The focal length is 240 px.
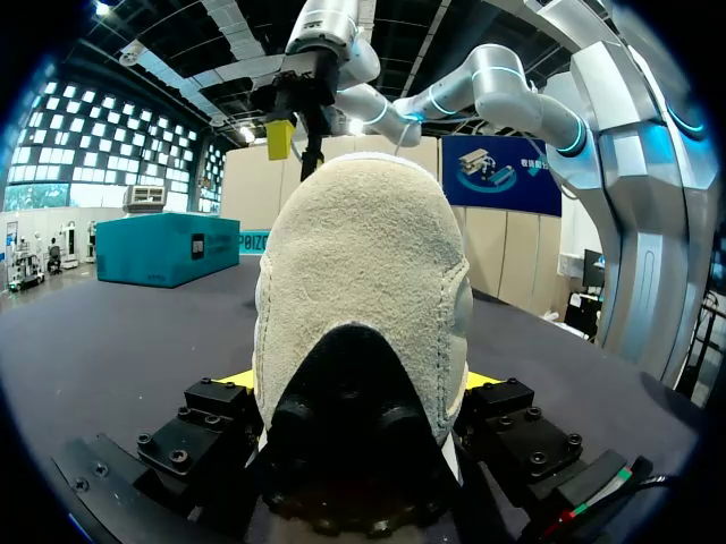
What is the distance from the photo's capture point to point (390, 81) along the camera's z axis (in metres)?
4.323

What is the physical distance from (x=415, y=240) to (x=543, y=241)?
112.07 inches

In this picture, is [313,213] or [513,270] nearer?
[313,213]

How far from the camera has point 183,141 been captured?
14.365 feet

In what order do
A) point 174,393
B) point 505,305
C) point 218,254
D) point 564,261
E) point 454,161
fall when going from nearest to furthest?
1. point 174,393
2. point 505,305
3. point 218,254
4. point 454,161
5. point 564,261

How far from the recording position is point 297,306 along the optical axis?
6.1cm

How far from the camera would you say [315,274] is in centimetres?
6.1

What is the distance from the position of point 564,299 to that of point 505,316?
290.0cm

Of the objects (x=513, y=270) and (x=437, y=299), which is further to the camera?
(x=513, y=270)

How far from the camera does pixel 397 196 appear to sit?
0.061m

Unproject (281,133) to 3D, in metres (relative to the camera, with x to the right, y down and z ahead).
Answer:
(-0.074, -0.136, 0.188)

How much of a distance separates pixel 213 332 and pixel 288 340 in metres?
0.204

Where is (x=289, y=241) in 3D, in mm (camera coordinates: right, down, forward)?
(-20, -10, 65)

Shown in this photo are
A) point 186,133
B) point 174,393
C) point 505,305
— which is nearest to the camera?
point 174,393

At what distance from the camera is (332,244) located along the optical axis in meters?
0.061

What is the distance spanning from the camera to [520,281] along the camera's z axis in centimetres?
217.1

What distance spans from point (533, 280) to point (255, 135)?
24.125 ft

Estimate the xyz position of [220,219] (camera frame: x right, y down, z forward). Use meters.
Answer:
(-0.364, -0.152, 0.534)

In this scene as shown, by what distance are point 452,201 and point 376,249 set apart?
2000mm

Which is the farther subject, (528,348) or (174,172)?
(174,172)

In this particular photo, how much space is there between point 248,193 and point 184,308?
249.5cm

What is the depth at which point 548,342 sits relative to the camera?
0.715 ft

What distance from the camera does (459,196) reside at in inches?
69.57
